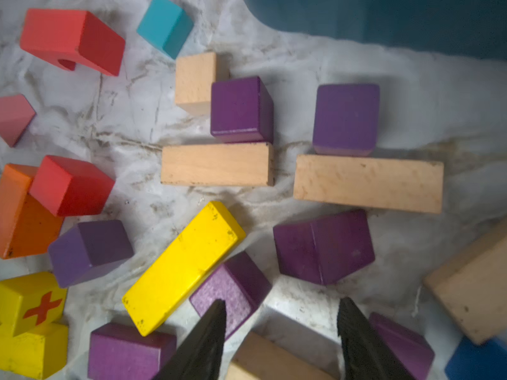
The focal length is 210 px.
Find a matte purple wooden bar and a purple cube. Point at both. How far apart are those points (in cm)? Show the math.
Matte purple wooden bar: at (237, 282), depth ≈ 11.2 cm
Purple cube: at (324, 247), depth ≈ 10.6 cm
Difference in the image plane ≈ 4.8 cm
Depth difference = 11.2 - 10.6 = 0.6 cm
Total distance = √(difference in the image plane² + depth difference²) = √(4.8² + 0.6²) = 4.8 cm
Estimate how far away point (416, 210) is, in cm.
10.6
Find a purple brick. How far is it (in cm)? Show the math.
Pixel: (345, 132)
Opposite edges: (315, 116), (378, 121)
Apparent size = √((378 - 315)² + (121 - 116)²) = 63 px
Physical size ≈ 2.9 cm
Depth = focal length · physical size / apparent size = 210 · 2.9 / 63 = 9.7 cm
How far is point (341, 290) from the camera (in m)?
0.126
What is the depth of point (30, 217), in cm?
15.6
